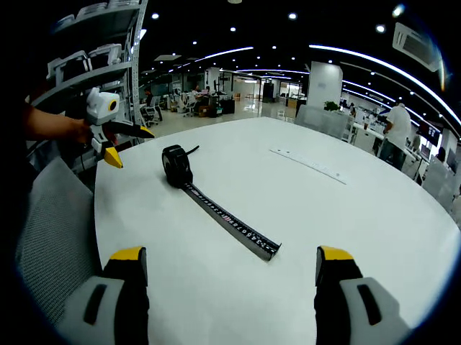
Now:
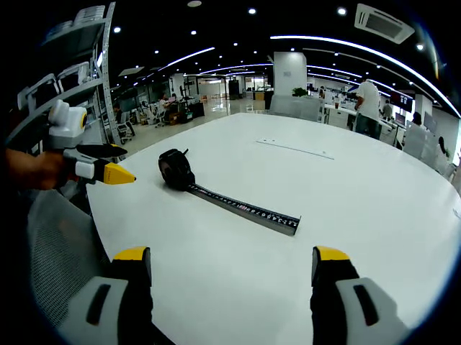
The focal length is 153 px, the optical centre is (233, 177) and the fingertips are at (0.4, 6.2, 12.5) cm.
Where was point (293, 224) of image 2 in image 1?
[270, 250]
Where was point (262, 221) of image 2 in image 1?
[241, 238]
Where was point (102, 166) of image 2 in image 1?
[104, 149]
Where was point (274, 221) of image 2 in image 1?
[253, 241]
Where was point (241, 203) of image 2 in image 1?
[227, 214]
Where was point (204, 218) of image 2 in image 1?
[190, 220]
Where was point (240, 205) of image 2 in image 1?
[225, 216]
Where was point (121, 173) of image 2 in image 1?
[113, 159]
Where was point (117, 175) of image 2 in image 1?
[111, 160]
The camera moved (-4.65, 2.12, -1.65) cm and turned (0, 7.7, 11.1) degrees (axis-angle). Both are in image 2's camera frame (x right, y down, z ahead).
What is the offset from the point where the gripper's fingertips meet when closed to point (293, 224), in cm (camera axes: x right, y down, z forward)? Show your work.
In image 1: (270, 250)
Lens distortion: small
With the camera's turn undone = (270, 250) rotated by (0, -7.7, -11.1) degrees = (262, 242)
Shift in x = 262 - 293 = -31 px
Pixels from centre = 262 - 233 = 29 px
Depth = (focal length * move right - pixels from centre * move ahead) / shift = (153 * (-4.65) - 29 * (-1.65)) / (-31) = (-711.45 - (-47.85)) / (-31) = -663.6 / (-31) = 21.4 cm
Right of the camera ≈ 9.2 cm
Down from the camera ≈ 7.3 cm
Offset = (right, down, depth) - fingertips = (9.2, 7.3, 21.4) - (0.4, 6.2, 12.5) = (8.8, 1.1, 8.9) cm
Between the fingers? no
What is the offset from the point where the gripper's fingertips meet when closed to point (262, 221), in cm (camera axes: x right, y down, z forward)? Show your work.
In image 1: (241, 238)
Lens distortion: small
With the camera's turn undone = (241, 238) rotated by (0, -7.7, -11.1) degrees = (232, 237)
Shift in x = 232 - 262 = -30 px
Pixels from centre = 232 - 233 = -1 px
Depth = (focal length * move right - pixels from centre * move ahead) / shift = (153 * (-4.65) - (-1) * (-1.65)) / (-30) = (-711.45 - 1.65) / (-30) = -713.1 / (-30) = 23.8 cm
Right of the camera ≈ 4.7 cm
Down from the camera ≈ 7.3 cm
Offset = (right, down, depth) - fingertips = (4.7, 7.3, 23.8) - (0.4, 6.2, 12.5) = (4.3, 1.1, 11.3) cm
Between the fingers? no
